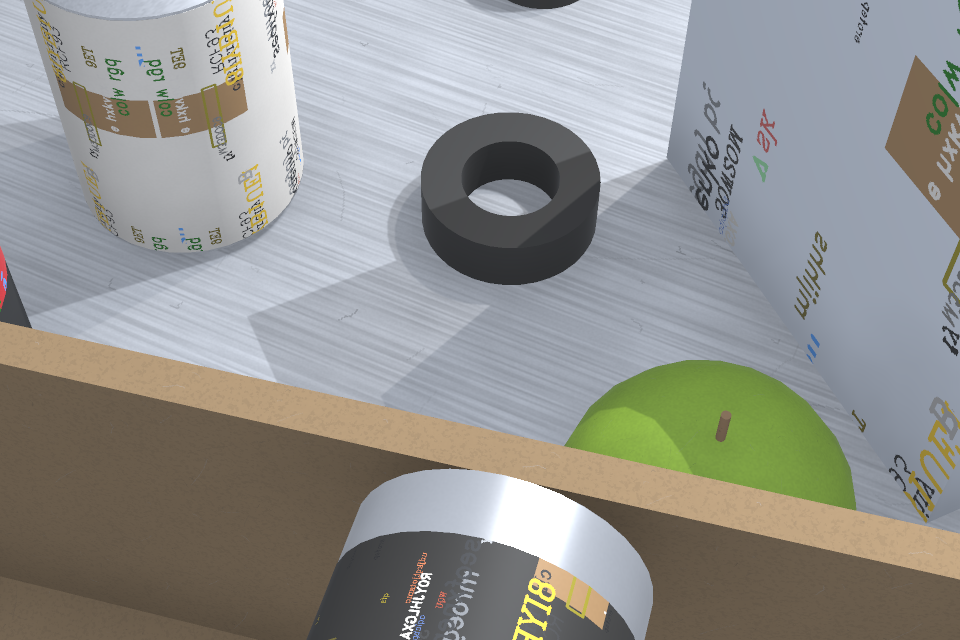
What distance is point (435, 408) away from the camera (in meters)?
0.46

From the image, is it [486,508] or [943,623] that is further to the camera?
[943,623]

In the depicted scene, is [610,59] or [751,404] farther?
[610,59]

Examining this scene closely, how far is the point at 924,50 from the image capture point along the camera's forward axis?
1.185ft

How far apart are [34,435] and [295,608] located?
8.4cm

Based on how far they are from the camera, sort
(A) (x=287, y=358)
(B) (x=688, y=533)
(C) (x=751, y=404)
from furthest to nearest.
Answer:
(A) (x=287, y=358) → (C) (x=751, y=404) → (B) (x=688, y=533)

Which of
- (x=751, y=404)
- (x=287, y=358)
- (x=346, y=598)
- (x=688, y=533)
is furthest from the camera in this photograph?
(x=287, y=358)

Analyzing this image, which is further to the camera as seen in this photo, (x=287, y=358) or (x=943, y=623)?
(x=287, y=358)

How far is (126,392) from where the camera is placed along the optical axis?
0.32 metres

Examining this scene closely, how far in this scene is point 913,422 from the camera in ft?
1.40

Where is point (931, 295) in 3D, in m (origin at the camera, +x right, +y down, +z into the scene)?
(0.117, -0.006, 0.395)

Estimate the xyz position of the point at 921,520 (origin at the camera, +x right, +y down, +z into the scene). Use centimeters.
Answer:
(12.8, 5.8, 44.1)

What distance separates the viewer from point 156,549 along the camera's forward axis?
1.258 feet

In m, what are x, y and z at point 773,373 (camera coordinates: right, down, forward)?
(0.091, 0.017, 0.471)

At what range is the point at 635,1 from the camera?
569 mm

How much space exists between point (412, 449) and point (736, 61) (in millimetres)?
193

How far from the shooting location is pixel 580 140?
19.75 inches

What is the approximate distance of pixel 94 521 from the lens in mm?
379

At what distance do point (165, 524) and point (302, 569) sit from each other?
0.04 meters

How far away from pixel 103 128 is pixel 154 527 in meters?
0.13

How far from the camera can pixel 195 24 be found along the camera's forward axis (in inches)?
16.40

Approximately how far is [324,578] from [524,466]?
0.273ft

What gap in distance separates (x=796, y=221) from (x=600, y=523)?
0.19m
